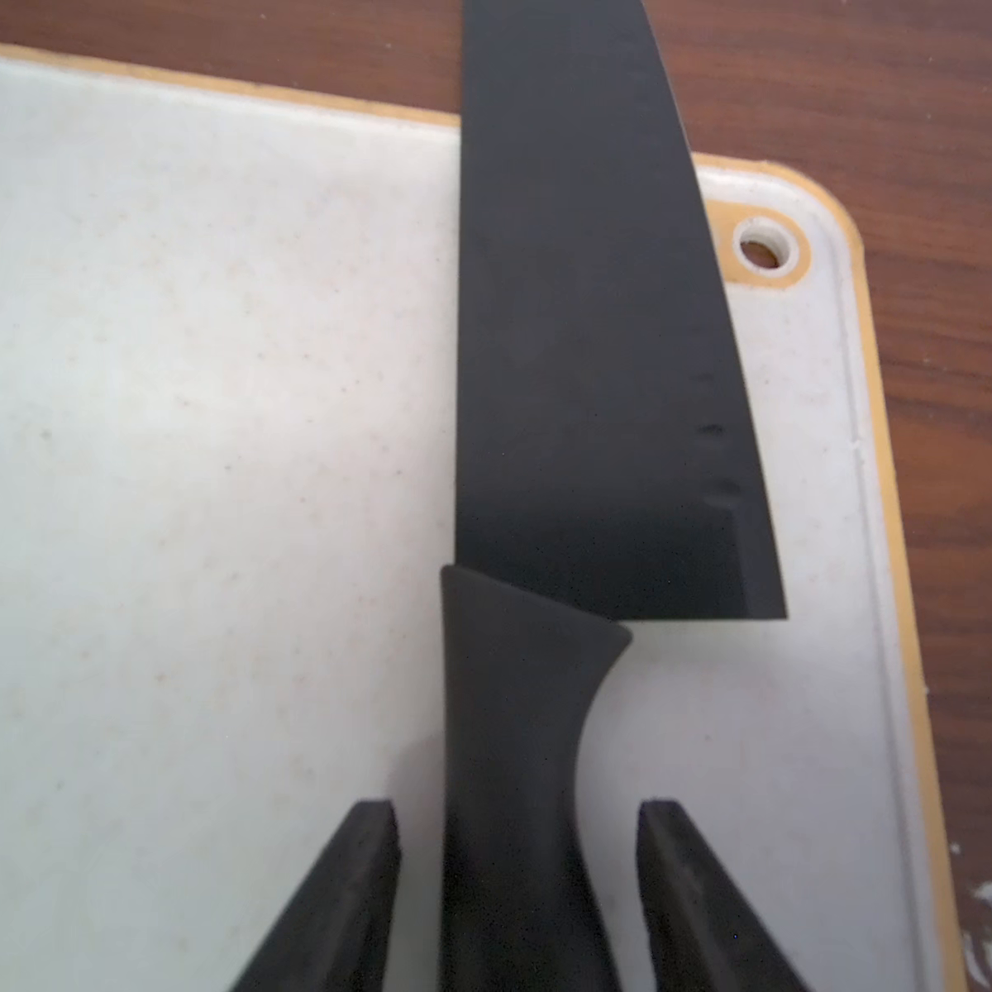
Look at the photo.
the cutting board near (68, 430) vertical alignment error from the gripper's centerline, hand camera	up 2 inches
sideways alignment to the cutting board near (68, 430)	left 4 inches
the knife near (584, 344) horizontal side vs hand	right
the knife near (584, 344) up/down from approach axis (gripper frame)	up 2 inches
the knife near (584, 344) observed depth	5 inches
